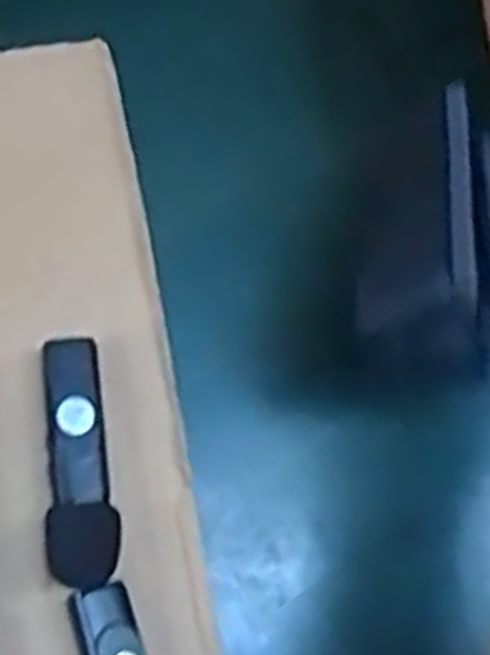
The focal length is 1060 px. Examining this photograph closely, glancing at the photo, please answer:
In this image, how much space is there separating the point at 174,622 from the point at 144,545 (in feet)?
0.07

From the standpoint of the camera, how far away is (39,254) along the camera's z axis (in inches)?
12.32

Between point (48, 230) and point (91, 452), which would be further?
point (48, 230)

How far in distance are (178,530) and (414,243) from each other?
10.5 centimetres

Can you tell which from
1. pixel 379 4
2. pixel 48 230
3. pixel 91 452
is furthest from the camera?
pixel 379 4

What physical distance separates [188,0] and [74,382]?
14.3 cm

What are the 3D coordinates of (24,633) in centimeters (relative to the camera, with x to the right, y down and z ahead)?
(-5.9, 8.1, 28.4)

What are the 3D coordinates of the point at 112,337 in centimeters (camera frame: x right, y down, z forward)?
(-3.8, 0.3, 30.6)

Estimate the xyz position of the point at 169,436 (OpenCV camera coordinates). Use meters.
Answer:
(-0.022, 0.031, 0.301)

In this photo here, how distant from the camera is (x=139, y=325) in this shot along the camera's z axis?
308mm

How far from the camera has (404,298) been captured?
0.24 meters

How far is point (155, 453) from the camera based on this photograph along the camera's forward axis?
0.985 ft

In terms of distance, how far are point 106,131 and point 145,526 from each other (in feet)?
0.39

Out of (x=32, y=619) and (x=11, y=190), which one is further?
(x=11, y=190)

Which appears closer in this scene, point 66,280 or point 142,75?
point 66,280

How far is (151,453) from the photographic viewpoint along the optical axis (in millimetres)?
300

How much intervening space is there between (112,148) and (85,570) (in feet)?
0.41

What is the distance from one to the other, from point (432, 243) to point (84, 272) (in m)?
0.11

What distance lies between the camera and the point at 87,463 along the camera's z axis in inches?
11.13

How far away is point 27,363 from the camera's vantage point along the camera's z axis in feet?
0.99

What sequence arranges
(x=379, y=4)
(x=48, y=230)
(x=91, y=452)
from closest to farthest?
(x=91, y=452) < (x=48, y=230) < (x=379, y=4)

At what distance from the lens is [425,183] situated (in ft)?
0.86

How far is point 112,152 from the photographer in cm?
32.0
